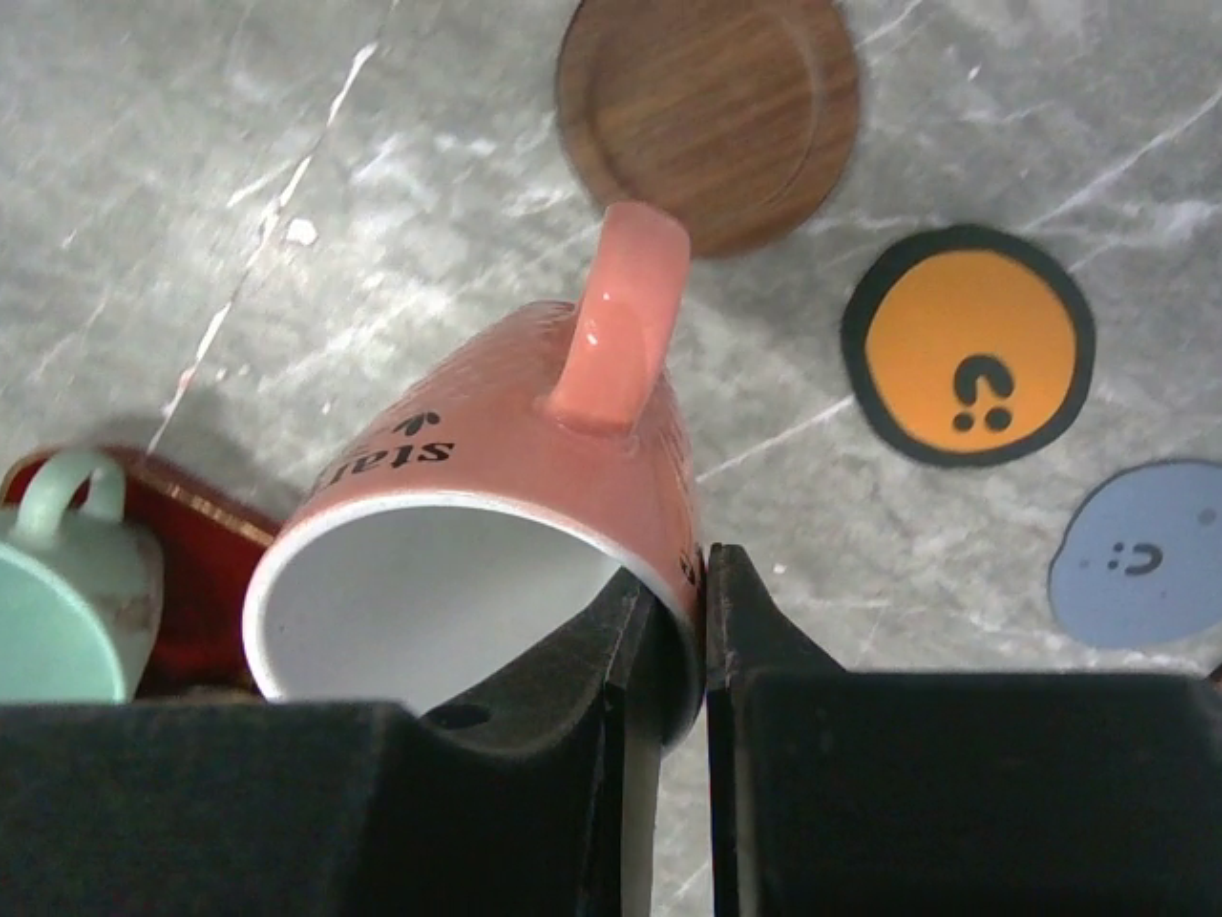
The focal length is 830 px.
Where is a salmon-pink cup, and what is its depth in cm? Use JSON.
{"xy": [508, 488], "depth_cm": 10.7}
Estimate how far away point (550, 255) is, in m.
0.269
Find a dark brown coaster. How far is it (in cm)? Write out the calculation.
Pixel: (705, 86)
Opposite edges: (560, 127), (856, 127)
Span in pixels = 856 - 560 = 296 px
Actual span ≈ 8.9 cm
Distance from the camera = focal length × actual span / span in pixels = 830 × 8.9 / 296 = 25.0 cm
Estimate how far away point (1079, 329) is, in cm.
27.9
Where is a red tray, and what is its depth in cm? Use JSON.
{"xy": [216, 533], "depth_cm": 30.8}
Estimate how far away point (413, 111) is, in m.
0.251
